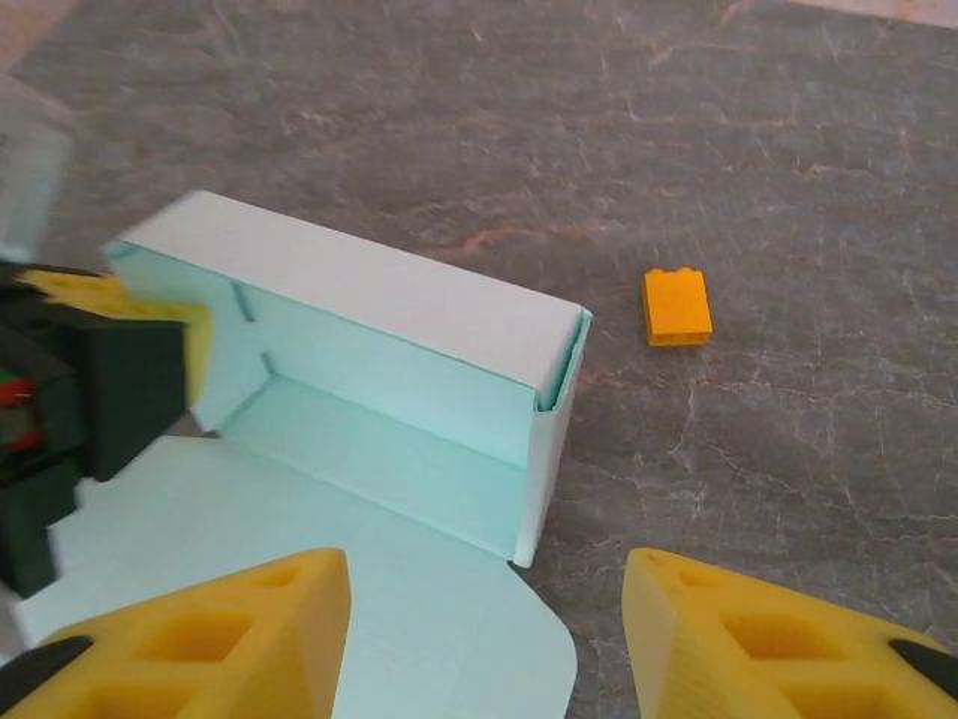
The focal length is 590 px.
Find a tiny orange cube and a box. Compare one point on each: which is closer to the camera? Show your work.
Tiny orange cube: at (678, 306), depth ≈ 31.8 cm
Box: at (374, 375), depth ≈ 25.1 cm
Comparison: 25.1 < 31.8
Closer: box
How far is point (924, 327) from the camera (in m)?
0.32
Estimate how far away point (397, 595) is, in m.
0.22
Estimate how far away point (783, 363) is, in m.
0.32
